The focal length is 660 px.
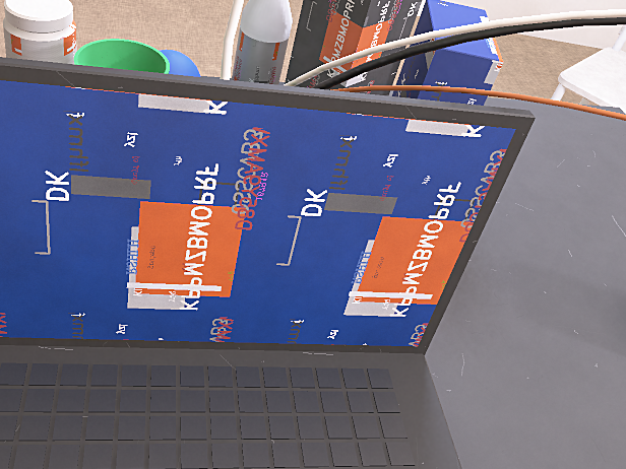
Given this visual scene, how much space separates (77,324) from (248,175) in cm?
15.7

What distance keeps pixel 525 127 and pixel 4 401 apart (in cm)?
35.0

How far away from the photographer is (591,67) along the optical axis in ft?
7.14

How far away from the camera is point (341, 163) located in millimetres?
376

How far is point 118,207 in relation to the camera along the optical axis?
0.37 meters

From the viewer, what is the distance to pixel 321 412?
1.449ft

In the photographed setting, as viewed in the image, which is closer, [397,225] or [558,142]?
[397,225]

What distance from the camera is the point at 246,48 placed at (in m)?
0.65

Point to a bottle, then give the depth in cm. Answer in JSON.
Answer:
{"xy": [264, 30], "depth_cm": 63.1}

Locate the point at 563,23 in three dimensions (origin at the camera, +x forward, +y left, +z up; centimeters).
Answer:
(38.2, -14.1, 11.9)

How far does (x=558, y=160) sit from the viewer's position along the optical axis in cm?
77.0

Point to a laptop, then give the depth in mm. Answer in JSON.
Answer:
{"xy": [192, 272], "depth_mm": 409}

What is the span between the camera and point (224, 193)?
1.230 feet

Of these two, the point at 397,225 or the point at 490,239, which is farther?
the point at 490,239

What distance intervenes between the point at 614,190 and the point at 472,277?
0.26m

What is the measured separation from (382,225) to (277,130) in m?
0.10

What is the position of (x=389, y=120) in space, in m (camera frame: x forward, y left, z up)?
(0.364, -0.042, 0.063)

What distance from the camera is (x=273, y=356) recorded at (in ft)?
1.53
